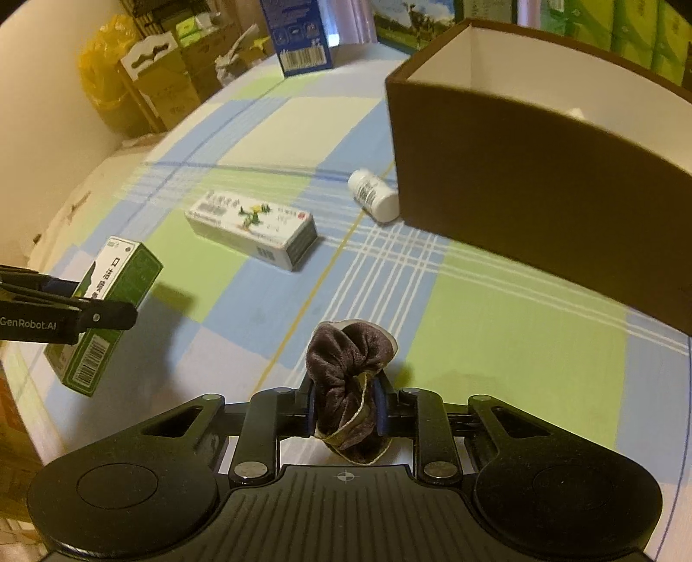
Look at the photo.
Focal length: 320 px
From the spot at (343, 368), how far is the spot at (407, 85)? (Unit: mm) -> 145 millimetres.
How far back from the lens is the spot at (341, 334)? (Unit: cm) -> 12.8 centimetres.
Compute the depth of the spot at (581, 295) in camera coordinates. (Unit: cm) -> 18.4 centimetres.
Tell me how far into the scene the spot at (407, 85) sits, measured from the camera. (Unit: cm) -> 14.2 centimetres.
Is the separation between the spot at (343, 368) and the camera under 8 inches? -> Yes.
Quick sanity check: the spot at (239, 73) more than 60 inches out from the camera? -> No.
